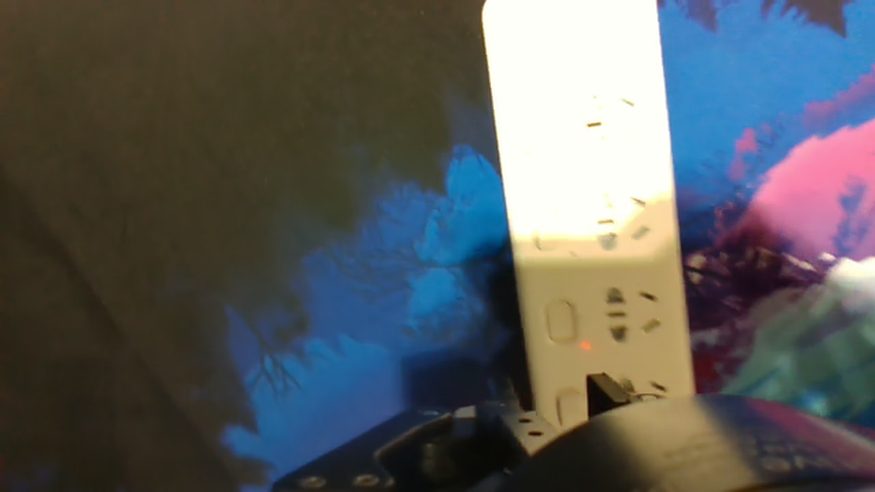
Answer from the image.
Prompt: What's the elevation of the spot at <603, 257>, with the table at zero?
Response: around 2.8 centimetres

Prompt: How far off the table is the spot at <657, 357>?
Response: around 2.9 centimetres

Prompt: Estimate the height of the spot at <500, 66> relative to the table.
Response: around 2.7 centimetres

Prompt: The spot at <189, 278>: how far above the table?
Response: around 0.0 centimetres

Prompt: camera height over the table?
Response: around 30.0 centimetres

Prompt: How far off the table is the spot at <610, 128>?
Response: around 2.8 centimetres

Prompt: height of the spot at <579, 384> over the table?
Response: around 2.8 centimetres

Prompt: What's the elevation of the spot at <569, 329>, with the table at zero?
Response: around 2.8 centimetres

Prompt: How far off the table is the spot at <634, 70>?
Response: around 2.8 centimetres

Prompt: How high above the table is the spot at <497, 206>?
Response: around 0.0 centimetres

